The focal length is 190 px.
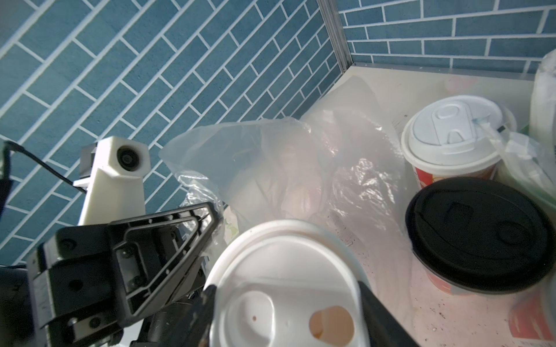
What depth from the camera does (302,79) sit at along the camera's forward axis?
64.1cm

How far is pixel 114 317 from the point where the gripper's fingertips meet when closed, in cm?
11.0

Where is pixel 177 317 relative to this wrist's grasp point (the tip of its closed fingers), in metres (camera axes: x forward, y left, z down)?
(0.237, 0.176, 0.169)

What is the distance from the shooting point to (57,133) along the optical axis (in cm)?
39.2

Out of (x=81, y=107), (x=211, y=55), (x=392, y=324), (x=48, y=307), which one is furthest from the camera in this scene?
(x=211, y=55)

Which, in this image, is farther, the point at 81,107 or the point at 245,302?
the point at 81,107

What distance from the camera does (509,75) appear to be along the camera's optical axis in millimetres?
370

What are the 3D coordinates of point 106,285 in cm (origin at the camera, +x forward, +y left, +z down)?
(12.1, 10.9, 6.1)

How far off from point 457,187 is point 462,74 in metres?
0.411

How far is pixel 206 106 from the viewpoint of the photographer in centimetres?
51.9

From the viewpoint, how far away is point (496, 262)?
0.136 metres

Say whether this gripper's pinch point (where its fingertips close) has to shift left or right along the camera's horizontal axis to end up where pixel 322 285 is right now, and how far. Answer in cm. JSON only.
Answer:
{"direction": "right", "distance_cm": 1.7}

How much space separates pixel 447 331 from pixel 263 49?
2.124ft

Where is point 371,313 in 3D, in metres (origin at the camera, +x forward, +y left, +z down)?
(0.073, -0.034, 0.047)

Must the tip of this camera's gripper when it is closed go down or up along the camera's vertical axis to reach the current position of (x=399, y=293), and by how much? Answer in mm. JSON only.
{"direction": "down", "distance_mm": 110}

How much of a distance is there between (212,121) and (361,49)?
0.505 meters

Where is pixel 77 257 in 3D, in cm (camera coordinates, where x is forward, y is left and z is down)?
(11.5, 11.9, 4.3)

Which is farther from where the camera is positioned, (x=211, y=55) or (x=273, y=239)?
(x=211, y=55)

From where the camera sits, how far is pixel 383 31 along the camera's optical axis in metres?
0.517

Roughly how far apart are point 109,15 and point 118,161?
0.404m

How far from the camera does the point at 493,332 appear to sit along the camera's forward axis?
0.765 ft

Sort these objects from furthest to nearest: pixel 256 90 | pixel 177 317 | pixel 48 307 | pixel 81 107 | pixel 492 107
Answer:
pixel 256 90 → pixel 81 107 → pixel 177 317 → pixel 492 107 → pixel 48 307

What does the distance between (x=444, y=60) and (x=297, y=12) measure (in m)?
0.389

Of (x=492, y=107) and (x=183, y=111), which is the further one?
(x=183, y=111)

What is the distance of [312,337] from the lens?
0.075 metres

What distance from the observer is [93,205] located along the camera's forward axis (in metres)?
0.137
